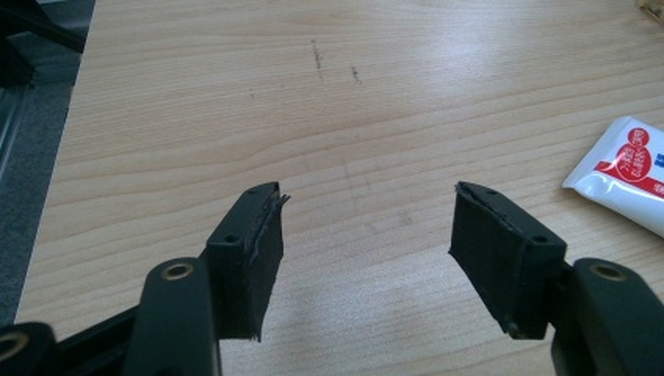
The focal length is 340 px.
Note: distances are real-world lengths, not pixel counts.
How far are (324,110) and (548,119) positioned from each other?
0.124 meters

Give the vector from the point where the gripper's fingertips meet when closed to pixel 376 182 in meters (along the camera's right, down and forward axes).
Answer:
(0.012, -0.009, 0.053)

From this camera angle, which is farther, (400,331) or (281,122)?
(281,122)

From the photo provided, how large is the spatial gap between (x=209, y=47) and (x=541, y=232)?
221 mm

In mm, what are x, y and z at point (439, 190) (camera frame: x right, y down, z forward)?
(52, 1, 163)

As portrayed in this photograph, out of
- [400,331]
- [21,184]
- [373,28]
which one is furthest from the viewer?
[21,184]

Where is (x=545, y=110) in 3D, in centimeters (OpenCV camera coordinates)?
(12.1, -4.3, 18.9)

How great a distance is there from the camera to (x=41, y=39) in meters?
1.172

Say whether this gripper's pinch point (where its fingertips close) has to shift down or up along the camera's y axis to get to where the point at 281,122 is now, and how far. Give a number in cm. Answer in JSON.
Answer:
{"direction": "up", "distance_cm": 4.2}

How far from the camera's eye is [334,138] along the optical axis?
181mm

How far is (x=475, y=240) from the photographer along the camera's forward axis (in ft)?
0.294

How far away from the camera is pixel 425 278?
0.141m

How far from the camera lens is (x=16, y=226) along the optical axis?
2.830 ft

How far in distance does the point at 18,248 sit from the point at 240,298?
1.077 m

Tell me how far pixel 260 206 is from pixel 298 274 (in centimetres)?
6.5

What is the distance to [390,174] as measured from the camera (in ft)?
0.552

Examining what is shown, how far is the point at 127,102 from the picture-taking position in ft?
0.648

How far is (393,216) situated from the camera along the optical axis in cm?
15.6

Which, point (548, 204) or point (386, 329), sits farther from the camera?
point (548, 204)

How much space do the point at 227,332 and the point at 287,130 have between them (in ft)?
0.417

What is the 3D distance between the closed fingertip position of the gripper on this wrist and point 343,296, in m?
0.046

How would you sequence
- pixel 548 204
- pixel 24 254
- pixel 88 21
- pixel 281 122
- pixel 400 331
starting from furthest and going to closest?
pixel 88 21 > pixel 24 254 > pixel 281 122 > pixel 548 204 > pixel 400 331

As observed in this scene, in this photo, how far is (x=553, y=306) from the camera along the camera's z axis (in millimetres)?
71

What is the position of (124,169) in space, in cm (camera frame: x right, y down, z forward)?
(-10.5, -0.9, 17.2)

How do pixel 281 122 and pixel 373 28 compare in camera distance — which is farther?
pixel 373 28

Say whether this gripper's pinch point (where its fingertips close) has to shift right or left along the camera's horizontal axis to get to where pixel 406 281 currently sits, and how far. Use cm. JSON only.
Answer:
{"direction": "right", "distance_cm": 2.1}

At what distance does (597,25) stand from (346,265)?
9.51 inches
